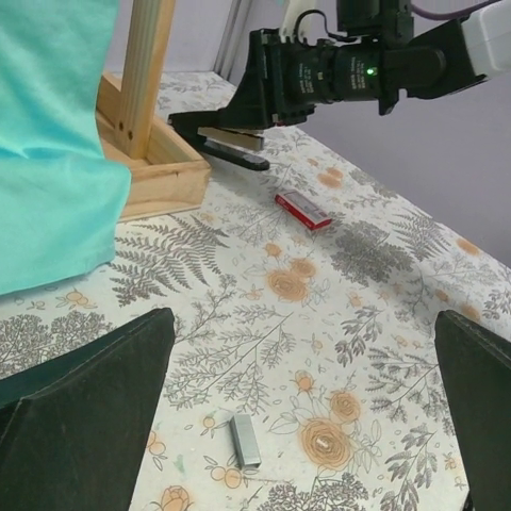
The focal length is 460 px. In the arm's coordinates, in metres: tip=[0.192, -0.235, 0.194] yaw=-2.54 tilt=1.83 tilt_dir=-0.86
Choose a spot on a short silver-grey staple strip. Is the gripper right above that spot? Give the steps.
Short silver-grey staple strip: pixel (245, 441)
Where the gripper would land: below the picture
Error right in the picture ~ 0.023 m
Error up in the picture ~ 0.075 m
Picture right, in the arm's axes = (cos(yaw), sin(yaw)) = (cos(-2.54), sin(-2.54)) = (-0.824, -0.566)
Picture up, in the arm's axes = (-sin(yaw), cos(yaw)) = (0.566, -0.824)
Move = error right * picture right + error up * picture up = 0.023 * (-0.824, -0.566) + 0.075 * (0.566, -0.824) = (0.023, -0.075) m
Goal = tip + move = (0.192, -0.235) + (0.023, -0.075) = (0.215, -0.310) m
Length of the move = sqrt(0.023**2 + (-0.075)**2) = 0.078 m
Lined up (within 0.02 m)? 0.078 >= 0.02, so no
